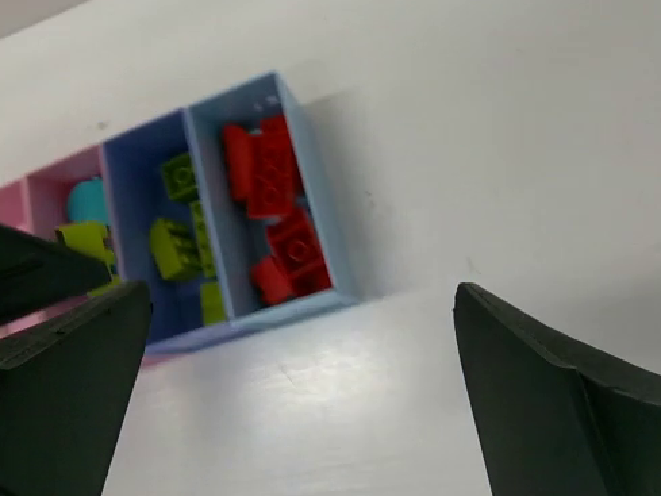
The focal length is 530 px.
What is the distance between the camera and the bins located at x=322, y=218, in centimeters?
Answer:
37.4 cm.
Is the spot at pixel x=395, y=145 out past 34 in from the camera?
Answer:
No.
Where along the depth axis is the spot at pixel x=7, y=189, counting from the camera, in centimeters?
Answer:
42.3 cm.
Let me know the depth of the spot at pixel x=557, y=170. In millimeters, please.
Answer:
377 mm.
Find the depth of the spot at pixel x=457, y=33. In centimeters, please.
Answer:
41.4 cm.
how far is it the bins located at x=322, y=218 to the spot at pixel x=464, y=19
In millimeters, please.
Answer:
200 mm.
